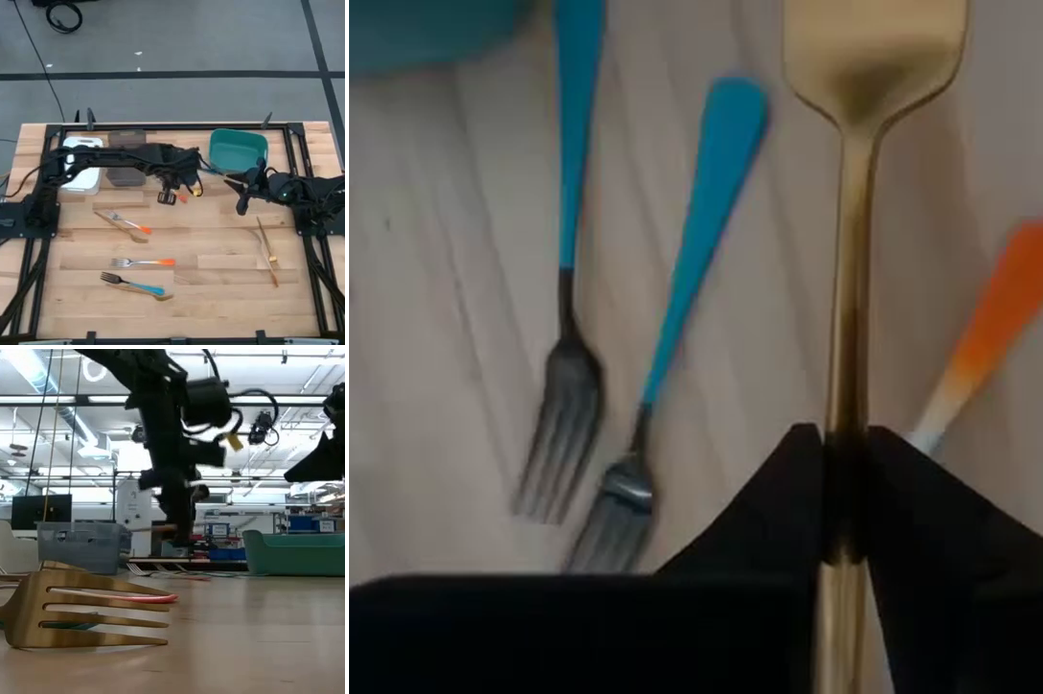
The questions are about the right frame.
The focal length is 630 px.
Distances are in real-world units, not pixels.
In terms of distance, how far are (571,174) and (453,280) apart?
5.7 cm

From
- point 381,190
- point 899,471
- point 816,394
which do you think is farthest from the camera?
point 381,190

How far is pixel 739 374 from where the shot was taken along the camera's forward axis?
187 mm

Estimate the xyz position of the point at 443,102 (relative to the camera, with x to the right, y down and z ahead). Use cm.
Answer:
(-7.9, -7.8, 21.3)

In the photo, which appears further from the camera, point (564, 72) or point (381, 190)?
point (381, 190)

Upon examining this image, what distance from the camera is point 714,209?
18.1cm

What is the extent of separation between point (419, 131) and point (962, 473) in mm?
201

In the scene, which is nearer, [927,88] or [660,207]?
[927,88]

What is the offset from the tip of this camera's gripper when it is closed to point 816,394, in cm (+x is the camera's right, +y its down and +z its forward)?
(0.8, -0.7, 7.2)

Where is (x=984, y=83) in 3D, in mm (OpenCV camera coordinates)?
(73, -67, 149)

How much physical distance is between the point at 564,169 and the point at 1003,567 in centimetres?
17.5

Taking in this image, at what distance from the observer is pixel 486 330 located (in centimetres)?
21.9

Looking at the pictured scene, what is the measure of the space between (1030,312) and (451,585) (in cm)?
15.3

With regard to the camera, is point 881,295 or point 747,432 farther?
point 747,432

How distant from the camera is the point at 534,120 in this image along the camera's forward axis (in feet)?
0.660

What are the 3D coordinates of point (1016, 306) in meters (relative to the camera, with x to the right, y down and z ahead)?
(0.084, -0.011, 0.152)

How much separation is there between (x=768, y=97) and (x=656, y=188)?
0.042m

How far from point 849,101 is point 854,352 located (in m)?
0.041

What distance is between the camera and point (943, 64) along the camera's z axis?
0.317 feet

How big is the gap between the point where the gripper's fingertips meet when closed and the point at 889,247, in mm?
79

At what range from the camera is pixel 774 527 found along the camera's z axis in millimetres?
68

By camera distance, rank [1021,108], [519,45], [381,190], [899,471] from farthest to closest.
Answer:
[381,190]
[519,45]
[1021,108]
[899,471]

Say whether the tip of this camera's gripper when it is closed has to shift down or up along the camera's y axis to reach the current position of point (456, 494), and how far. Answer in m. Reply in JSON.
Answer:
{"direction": "down", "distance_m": 0.032}

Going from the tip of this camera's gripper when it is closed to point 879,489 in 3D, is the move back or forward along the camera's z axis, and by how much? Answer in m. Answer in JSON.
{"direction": "back", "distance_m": 0.022}

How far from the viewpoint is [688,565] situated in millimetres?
61

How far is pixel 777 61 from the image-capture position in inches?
6.56

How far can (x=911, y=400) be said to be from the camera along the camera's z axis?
0.550ft
